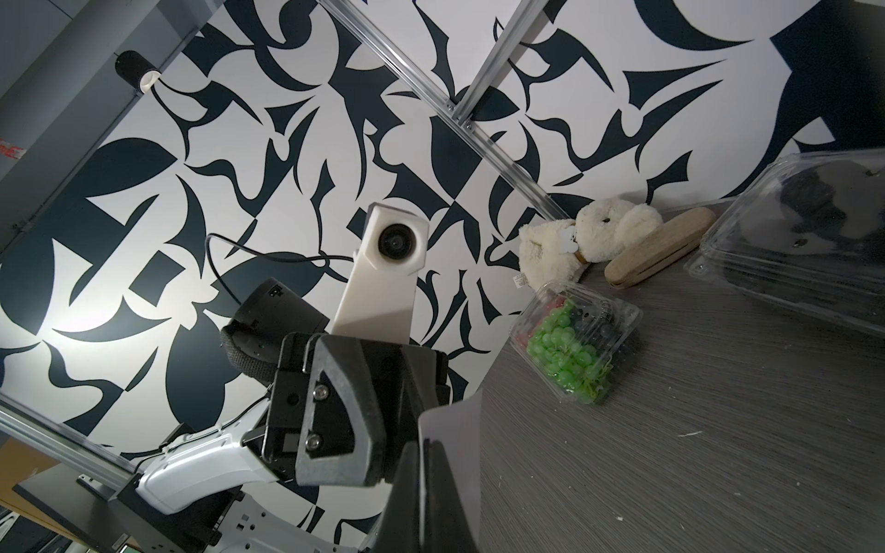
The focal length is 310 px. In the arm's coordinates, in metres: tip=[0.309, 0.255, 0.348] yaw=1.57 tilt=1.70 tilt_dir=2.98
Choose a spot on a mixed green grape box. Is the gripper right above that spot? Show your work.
Mixed green grape box: pixel (574, 344)
Where the gripper would land: (464, 482)
Offset right in the image ≈ 0.037 m
Offset up in the image ≈ 0.329 m
Image right, in the arm's axes = (cos(yaw), sin(yaw)) = (cos(1.57), sin(1.57)) = (0.001, 1.000)
Image up, in the arm's axes = (-sin(yaw), cos(yaw)) = (-1.000, 0.001)
Move = offset right × image right + offset up × image up = 0.037 × (0.001, 1.000) + 0.329 × (-1.000, 0.001) = (-0.329, 0.037) m
Goal = tip + move = (0.309, 0.255) + (-0.329, 0.037) = (-0.020, 0.292) m
Distance to move = √((-0.329)² + 0.037²) = 0.331 m
Lined up (within 0.02 m)? 0.331 ≥ 0.02, so no
